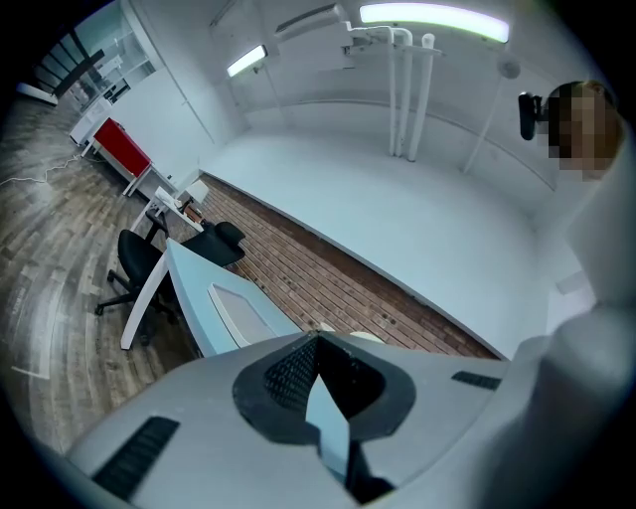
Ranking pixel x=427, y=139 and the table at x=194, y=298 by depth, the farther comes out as pixel x=427, y=139.
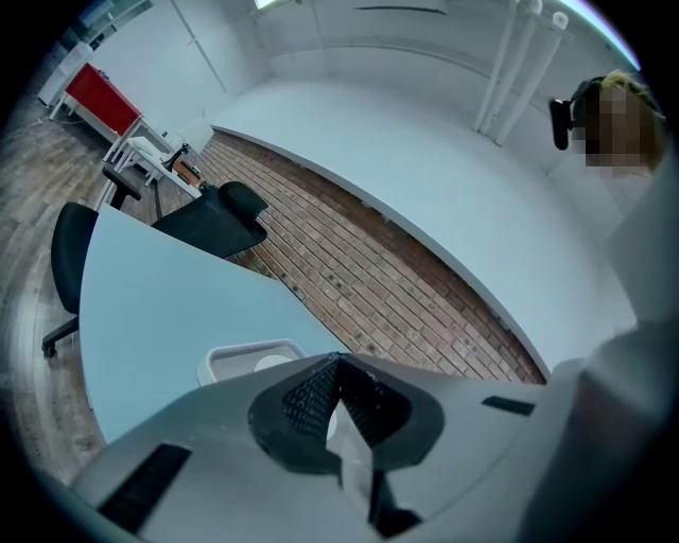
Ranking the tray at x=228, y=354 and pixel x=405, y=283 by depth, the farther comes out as pixel x=405, y=283.
